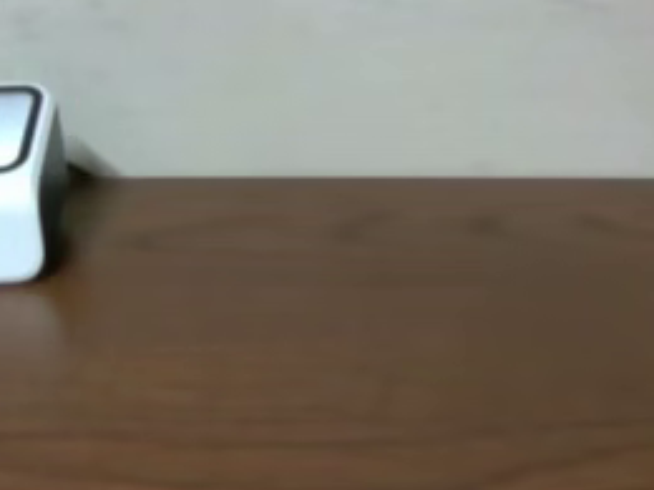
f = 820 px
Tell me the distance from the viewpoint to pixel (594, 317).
approximately 44.3 centimetres
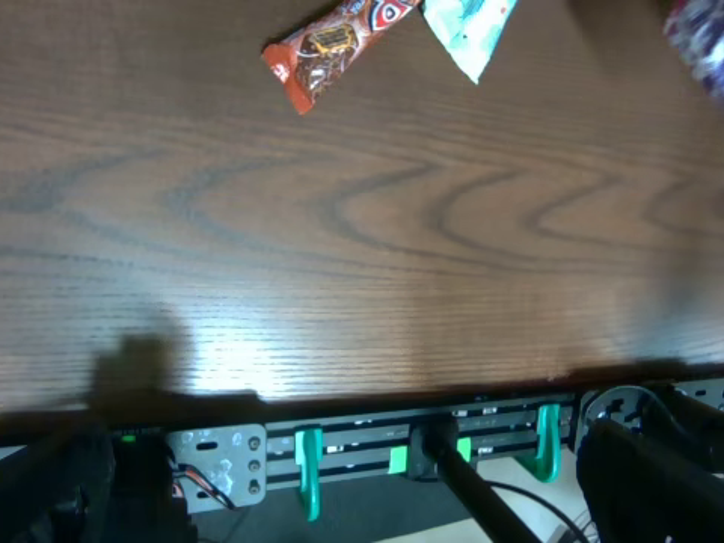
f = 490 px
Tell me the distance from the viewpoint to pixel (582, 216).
approximately 46.7 centimetres
